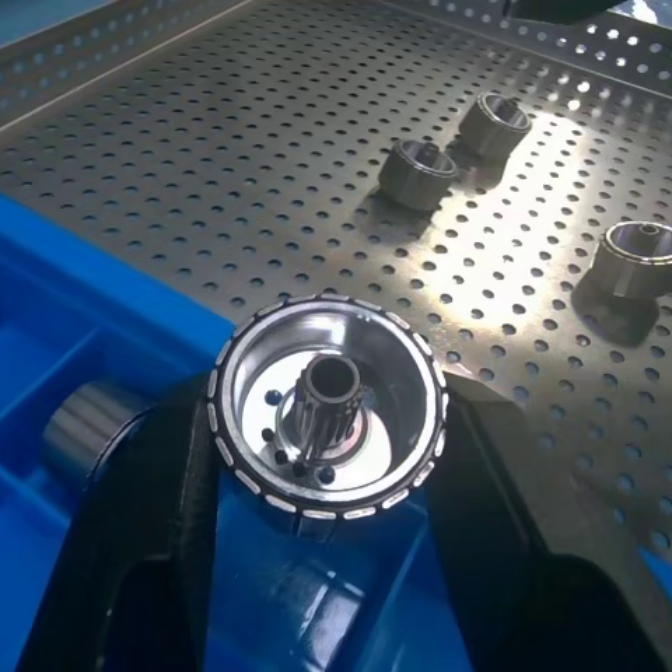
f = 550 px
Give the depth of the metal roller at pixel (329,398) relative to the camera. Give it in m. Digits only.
0.083
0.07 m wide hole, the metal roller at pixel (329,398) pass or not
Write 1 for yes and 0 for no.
1
